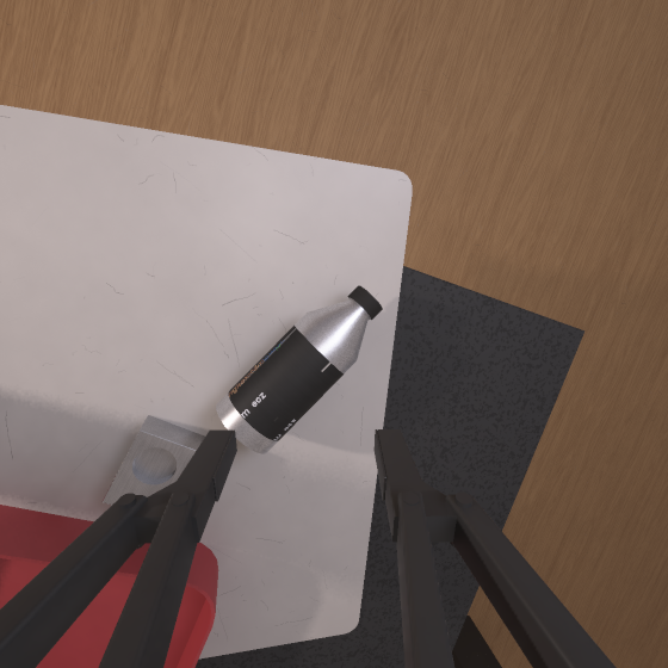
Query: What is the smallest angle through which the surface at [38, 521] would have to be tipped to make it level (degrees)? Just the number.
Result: 90
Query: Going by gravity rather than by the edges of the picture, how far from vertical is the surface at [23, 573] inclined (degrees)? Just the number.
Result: 90
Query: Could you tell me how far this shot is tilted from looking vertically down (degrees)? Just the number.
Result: 18
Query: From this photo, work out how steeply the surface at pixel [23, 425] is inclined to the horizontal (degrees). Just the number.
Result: 0
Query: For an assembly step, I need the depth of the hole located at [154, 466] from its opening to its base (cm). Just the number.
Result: 0.8
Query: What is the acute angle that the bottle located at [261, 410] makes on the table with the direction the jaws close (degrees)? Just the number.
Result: 44
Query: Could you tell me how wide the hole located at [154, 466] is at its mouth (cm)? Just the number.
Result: 3.5
